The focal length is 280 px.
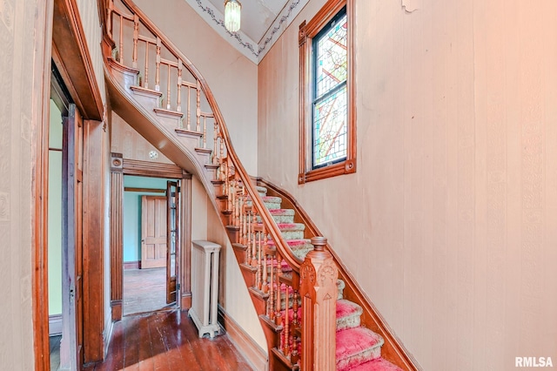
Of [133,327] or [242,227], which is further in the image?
[133,327]

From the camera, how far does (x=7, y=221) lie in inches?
23.0

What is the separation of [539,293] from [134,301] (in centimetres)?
502

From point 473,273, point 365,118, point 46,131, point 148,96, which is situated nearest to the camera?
point 46,131

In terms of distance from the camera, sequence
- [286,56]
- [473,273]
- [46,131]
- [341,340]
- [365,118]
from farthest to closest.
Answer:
1. [286,56]
2. [365,118]
3. [341,340]
4. [473,273]
5. [46,131]

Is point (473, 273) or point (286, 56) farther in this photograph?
point (286, 56)

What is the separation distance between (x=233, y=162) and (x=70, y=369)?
2101 mm

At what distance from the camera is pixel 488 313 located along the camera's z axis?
1.59 m

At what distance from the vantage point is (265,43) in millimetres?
4559

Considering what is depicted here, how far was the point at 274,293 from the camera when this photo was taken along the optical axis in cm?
229

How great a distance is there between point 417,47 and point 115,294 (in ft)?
13.9

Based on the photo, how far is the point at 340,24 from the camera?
296cm

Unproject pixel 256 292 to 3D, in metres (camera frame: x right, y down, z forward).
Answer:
(-0.19, 0.89, 2.37)

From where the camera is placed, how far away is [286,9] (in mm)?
3883

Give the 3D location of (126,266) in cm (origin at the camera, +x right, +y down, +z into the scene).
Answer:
(-399, 212, 744)

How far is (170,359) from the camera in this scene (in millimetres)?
2734

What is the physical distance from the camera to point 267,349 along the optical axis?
7.70ft

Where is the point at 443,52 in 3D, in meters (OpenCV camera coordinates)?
(1.10, -0.88, 1.88)

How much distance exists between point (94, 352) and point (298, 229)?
225cm

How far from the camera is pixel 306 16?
11.3 ft

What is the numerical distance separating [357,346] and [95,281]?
2251mm

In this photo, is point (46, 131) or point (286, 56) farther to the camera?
point (286, 56)

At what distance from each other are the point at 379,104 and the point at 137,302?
4581 mm
